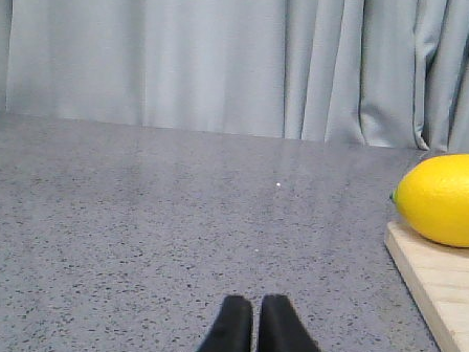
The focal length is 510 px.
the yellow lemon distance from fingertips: 10.3 inches
